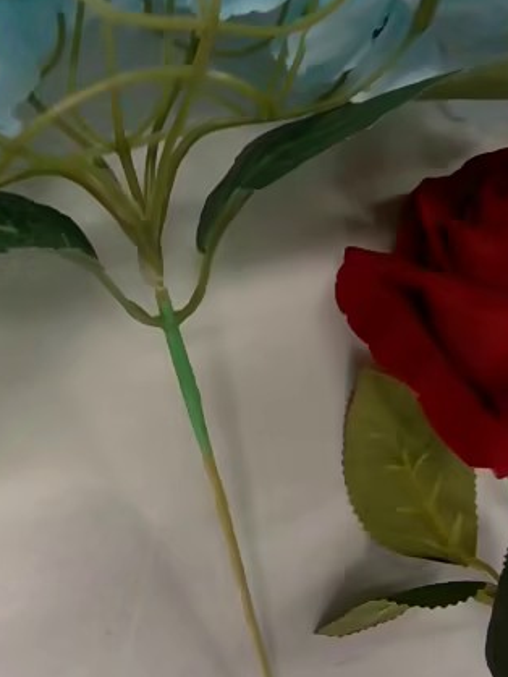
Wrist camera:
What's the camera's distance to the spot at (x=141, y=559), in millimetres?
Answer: approximately 189 mm
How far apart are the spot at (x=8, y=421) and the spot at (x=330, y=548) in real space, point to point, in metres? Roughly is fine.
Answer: approximately 0.11 m
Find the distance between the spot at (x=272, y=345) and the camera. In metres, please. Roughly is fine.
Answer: approximately 0.19 m
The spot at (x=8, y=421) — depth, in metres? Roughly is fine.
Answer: approximately 0.17 m
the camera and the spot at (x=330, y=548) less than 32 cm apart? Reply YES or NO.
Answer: YES
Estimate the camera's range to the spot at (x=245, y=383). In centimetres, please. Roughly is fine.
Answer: approximately 19 cm
